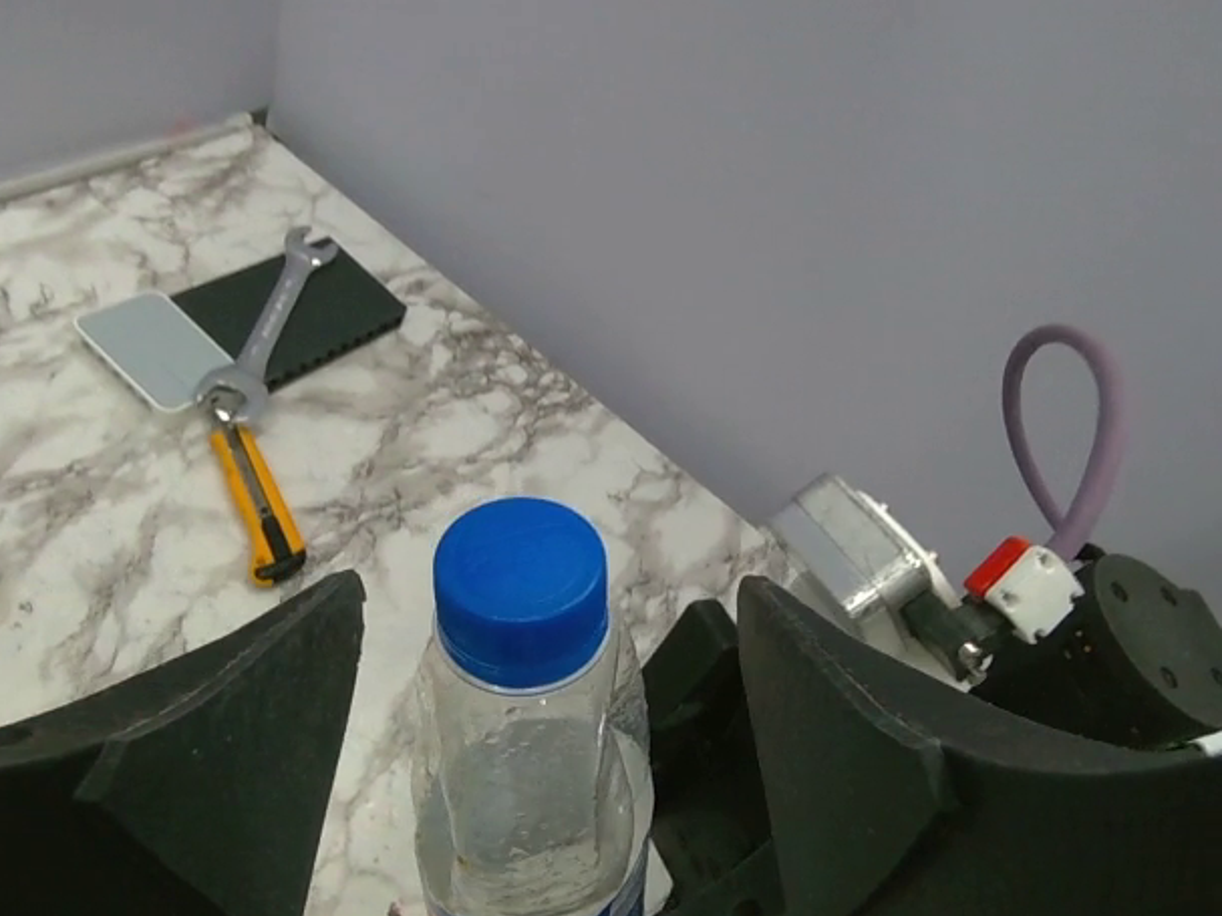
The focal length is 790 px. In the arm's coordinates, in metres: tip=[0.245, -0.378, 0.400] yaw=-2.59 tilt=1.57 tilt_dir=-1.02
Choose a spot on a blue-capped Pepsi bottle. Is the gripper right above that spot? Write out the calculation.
Blue-capped Pepsi bottle: pixel (530, 770)
Where the gripper would land: (548, 592)
Error right in the picture ≈ 0.011 m, ignoring height (the point only appears left of the landing spot because of the viewpoint)
Error up in the picture ≈ -0.021 m
Picture right, in the arm's axes = (cos(yaw), sin(yaw)) = (cos(-2.59), sin(-2.59)) = (-0.852, -0.524)
Picture up, in the arm's axes = (-sin(yaw), cos(yaw)) = (0.524, -0.852)
Move = error right × picture right + error up × picture up = 0.011 × (-0.852, -0.524) + (-0.021) × (0.524, -0.852) = (-0.020, 0.012) m
New position = tip + move = (0.245, -0.378) + (-0.020, 0.012) = (0.225, -0.366) m
Distance to move = √((-0.020)² + 0.012²) = 0.023 m
Lined up (within 0.02 m)? 0.023 ≥ 0.02, so no
